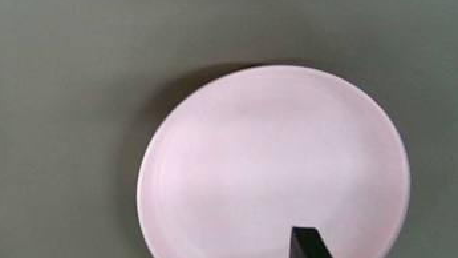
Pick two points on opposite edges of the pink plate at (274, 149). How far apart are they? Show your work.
Real size ~ 20.0 cm
Edge pixels: (146, 239), (398, 135)
Size in the image = sqrt((398 - 146)**2 + (239 - 135)**2) = 273 px
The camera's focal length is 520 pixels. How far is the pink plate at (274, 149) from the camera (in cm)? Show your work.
Depth = focal length * real size / size in the image = 520 * 20.0 / 273 = 38.1 cm
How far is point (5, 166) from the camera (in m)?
0.385
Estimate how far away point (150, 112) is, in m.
0.385
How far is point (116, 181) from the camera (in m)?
0.396
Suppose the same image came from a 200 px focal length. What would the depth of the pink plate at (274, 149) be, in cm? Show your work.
Depth = focal length * real size / size in the image = 200 * 20.0 / 273 = 14.7 cm
